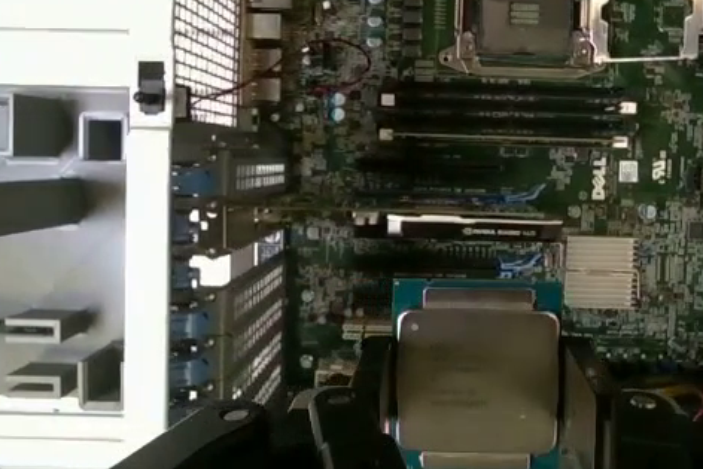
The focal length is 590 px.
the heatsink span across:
44 millimeters
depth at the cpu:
156 millimeters
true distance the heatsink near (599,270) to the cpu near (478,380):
227 millimeters
